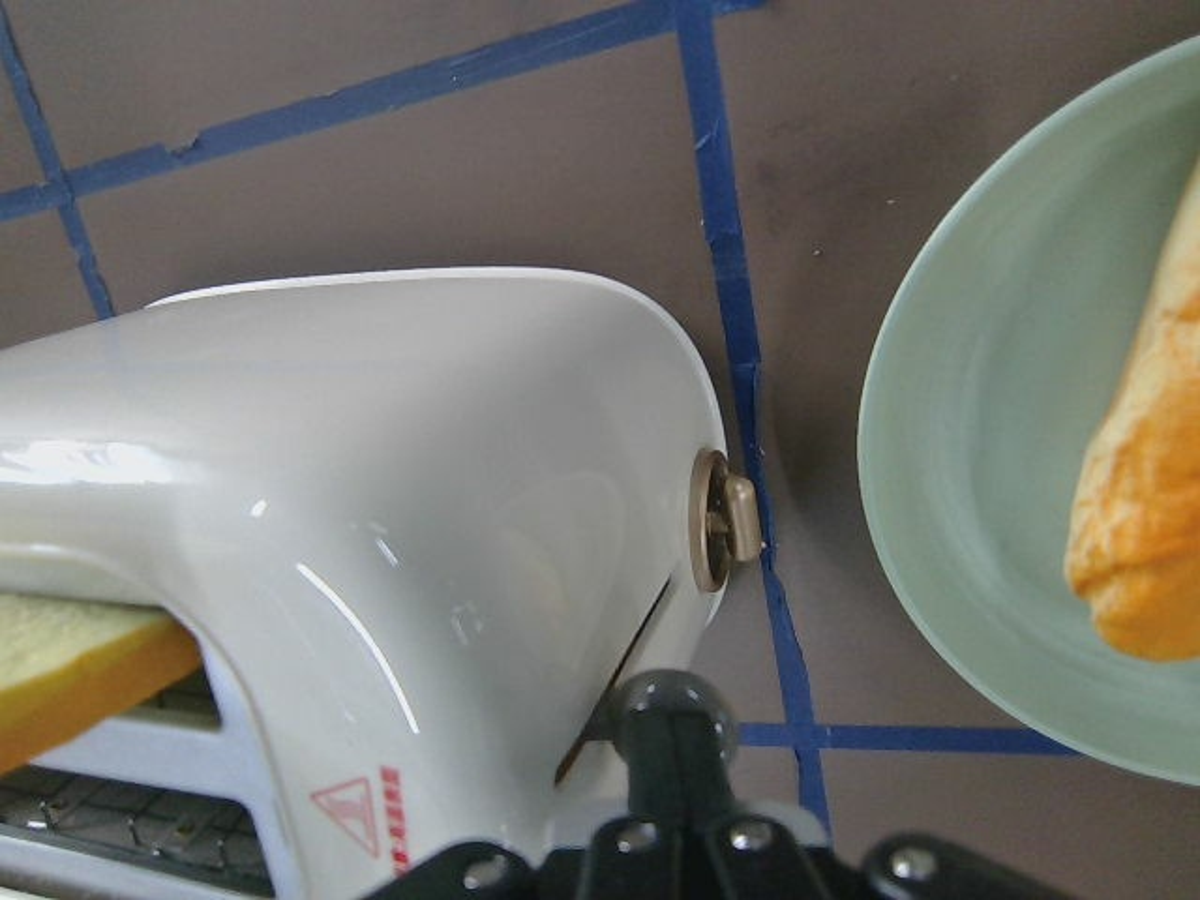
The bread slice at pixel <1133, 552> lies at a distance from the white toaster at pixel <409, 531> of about 17.4cm.
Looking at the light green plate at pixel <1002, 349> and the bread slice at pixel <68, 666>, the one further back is the light green plate.
